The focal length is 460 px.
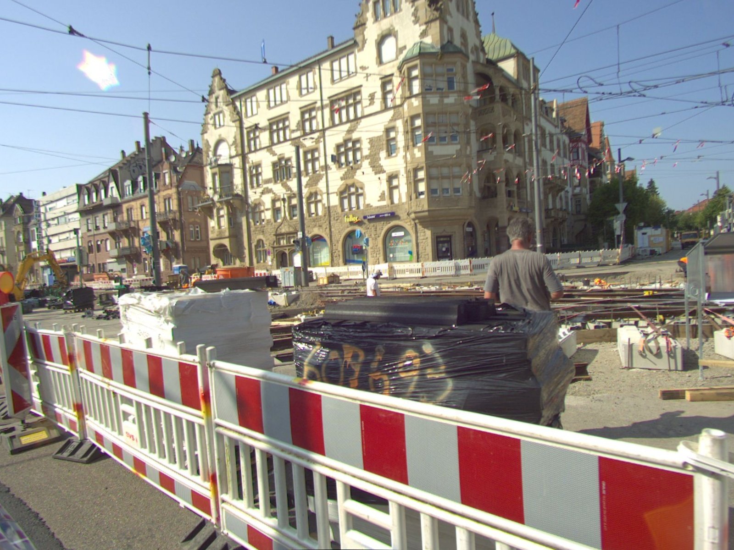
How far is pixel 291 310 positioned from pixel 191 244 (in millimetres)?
44093

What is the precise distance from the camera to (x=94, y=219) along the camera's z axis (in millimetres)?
67456

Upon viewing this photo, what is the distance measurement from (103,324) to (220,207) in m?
32.3

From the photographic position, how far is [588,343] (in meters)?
9.69

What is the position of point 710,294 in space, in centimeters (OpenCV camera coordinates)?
(485, 28, 672)

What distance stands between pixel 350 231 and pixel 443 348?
30.1 metres

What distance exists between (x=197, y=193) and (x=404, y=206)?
3142 cm

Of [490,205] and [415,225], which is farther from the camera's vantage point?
[490,205]

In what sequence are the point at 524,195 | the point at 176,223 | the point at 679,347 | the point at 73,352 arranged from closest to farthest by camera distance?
1. the point at 679,347
2. the point at 73,352
3. the point at 524,195
4. the point at 176,223

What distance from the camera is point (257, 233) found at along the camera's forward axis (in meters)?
45.1

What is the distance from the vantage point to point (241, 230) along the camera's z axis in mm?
46209

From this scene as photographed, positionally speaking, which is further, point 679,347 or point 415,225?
point 415,225

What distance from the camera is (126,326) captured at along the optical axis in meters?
14.6

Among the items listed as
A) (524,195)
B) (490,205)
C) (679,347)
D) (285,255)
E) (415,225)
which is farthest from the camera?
(285,255)

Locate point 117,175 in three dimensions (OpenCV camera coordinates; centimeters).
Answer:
(-3458, -1344, 6184)

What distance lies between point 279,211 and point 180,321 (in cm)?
2983

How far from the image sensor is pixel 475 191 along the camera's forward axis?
3687cm

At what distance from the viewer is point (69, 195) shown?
7230 centimetres

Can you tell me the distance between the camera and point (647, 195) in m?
56.9

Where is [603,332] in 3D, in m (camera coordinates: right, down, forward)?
(4.87, 1.15, 9.67)

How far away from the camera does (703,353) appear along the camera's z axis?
27.2 ft

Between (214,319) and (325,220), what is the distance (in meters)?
25.8

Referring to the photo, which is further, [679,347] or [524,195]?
[524,195]
